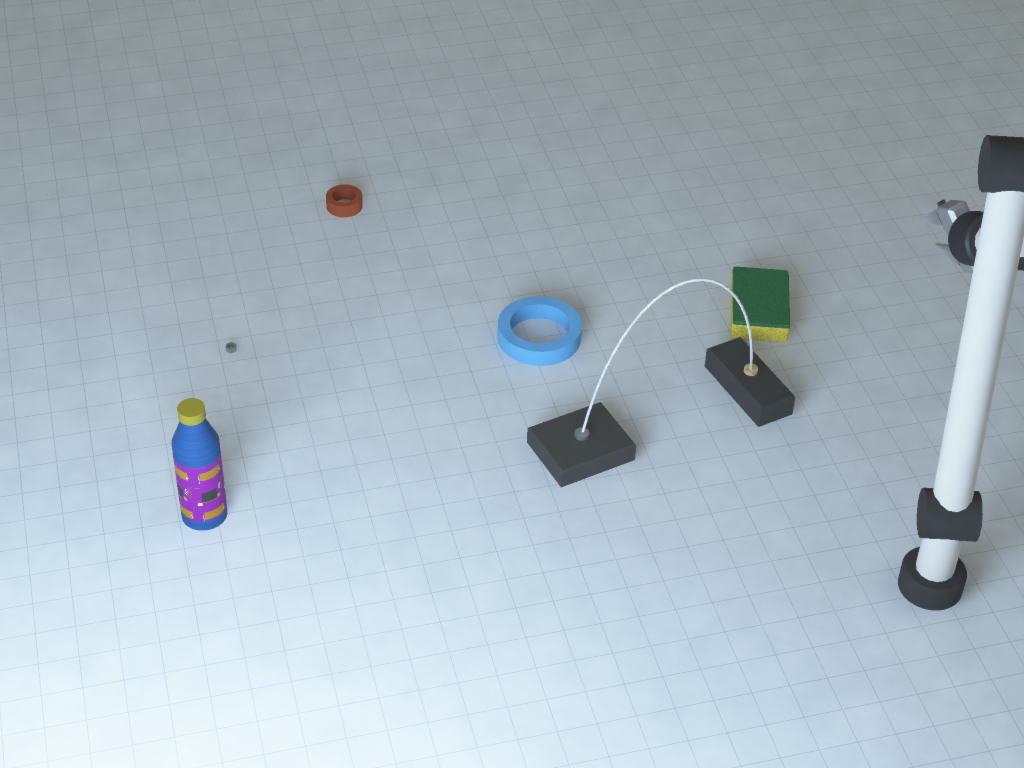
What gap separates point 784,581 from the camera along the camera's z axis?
210.3cm

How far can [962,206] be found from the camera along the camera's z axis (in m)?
2.119

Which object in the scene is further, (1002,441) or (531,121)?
(531,121)

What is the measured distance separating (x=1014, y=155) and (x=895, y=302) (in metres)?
0.684

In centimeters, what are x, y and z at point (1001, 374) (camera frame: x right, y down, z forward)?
(61.9, -1.2, 236.5)

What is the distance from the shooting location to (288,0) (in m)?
2.970

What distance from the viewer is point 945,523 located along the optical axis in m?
1.993

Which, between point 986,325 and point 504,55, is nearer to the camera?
point 986,325

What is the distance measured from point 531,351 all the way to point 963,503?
600 mm

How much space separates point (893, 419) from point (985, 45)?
2.919 ft

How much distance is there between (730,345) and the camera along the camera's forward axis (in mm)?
2341

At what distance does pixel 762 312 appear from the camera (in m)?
2.396

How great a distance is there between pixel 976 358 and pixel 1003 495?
1.194ft

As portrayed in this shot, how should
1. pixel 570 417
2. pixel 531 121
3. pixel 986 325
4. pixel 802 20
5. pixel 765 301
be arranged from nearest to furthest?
pixel 986 325, pixel 570 417, pixel 765 301, pixel 531 121, pixel 802 20

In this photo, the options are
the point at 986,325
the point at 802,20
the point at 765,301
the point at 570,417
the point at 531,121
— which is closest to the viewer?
the point at 986,325

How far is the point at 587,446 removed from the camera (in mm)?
2212

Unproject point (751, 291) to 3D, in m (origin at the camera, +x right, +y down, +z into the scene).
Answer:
(0.311, -0.120, 2.426)

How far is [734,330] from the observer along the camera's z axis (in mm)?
2392

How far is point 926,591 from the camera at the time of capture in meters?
2.055

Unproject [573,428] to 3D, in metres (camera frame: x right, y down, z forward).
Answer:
(0.073, 0.053, 2.234)

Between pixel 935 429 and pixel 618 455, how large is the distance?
400 millimetres

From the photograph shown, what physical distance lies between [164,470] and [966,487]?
0.919 m
